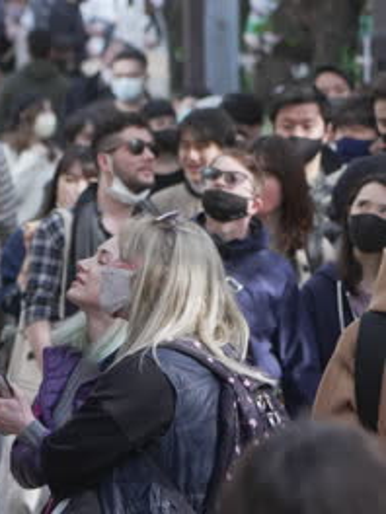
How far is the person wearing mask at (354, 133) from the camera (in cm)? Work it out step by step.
Edges: (353, 96), (353, 160)
Real span ≈ 34.1 cm
Span in pixels = 160 - 96 = 64 px
Focal length ≈ 3930 px
Distance = focal length · real span / span in pixels = 3930 · 34.1 / 64 = 2094.0 cm
